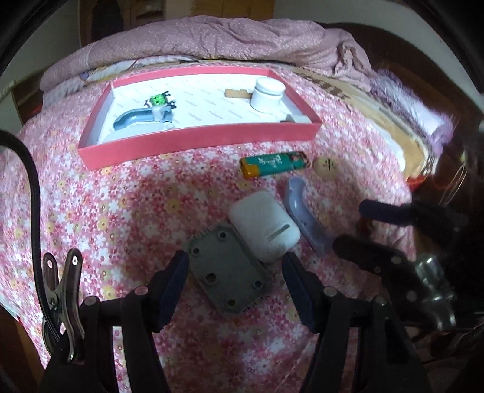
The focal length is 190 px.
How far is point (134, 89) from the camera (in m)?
0.227
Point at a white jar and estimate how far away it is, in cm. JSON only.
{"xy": [267, 92], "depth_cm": 20.6}
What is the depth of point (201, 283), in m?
0.123
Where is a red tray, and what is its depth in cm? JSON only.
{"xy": [193, 143], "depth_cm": 17.6}
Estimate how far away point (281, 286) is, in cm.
13.5
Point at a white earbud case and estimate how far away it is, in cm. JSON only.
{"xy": [263, 226], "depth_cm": 13.5}
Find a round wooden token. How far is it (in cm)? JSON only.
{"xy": [325, 169], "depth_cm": 18.9}
